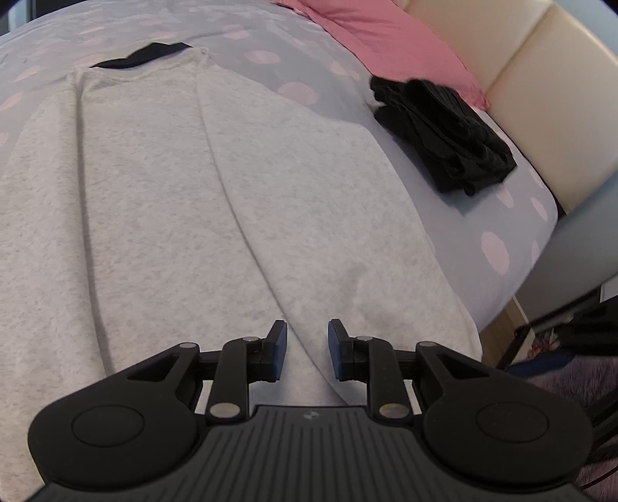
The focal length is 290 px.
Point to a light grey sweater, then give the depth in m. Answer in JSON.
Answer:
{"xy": [192, 185], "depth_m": 0.258}

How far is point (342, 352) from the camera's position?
107mm

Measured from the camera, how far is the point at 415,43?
23.77 inches

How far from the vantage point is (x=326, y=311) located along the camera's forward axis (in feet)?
0.738

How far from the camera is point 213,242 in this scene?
0.235 meters

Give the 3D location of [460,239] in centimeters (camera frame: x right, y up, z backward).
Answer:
(20.7, 2.6, -36.3)

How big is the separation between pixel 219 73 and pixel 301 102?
0.139 metres

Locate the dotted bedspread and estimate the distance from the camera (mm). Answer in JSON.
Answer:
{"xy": [483, 223], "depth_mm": 404}

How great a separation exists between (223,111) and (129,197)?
16.8 centimetres

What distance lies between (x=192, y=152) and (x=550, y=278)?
1.187 m

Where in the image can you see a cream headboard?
(540,96)

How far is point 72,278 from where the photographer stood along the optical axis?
0.156 meters

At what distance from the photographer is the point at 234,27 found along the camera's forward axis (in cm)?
51.8

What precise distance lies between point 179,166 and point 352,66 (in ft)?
1.679

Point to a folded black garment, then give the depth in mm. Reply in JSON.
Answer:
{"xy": [443, 135], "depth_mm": 374}

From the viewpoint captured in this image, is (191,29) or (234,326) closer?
(234,326)

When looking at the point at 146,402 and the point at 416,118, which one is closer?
the point at 146,402

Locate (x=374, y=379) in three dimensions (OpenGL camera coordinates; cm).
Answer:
(1.7, -3.3, -7.3)

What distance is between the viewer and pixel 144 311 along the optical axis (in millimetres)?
191

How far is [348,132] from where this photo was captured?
13.33 inches

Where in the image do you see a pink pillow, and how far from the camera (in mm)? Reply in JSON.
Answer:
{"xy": [386, 42], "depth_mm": 603}

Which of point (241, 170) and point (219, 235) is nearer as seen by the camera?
point (219, 235)
